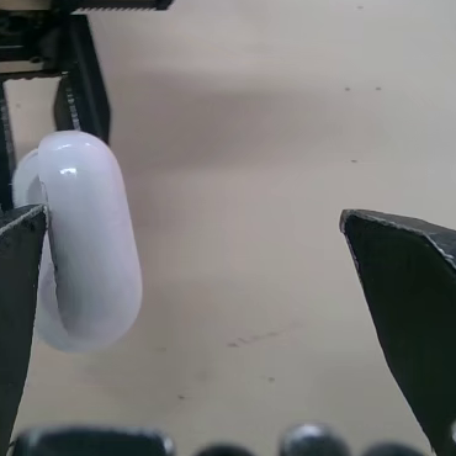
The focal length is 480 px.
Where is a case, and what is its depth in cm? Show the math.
Location: (90, 240)
Endpoints: (60, 133), (96, 349)
Size in the image = sqrt((96 - 60)^2 + (349 - 133)^2) = 219 px
True size ≈ 5.1 cm
Distance = focal length * true size / size in the image = 480 * 5.1 / 219 = 11.2 cm
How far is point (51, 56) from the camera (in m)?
0.160
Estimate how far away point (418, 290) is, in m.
0.077
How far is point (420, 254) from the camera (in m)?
0.077
